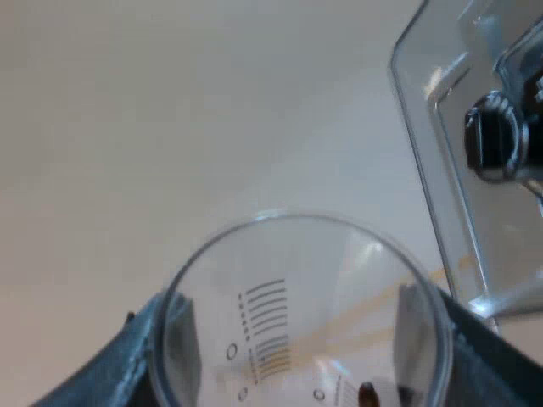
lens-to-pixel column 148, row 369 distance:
9 cm.
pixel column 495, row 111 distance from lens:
20 cm.
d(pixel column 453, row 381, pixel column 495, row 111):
14 cm.
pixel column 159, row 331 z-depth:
10 cm.
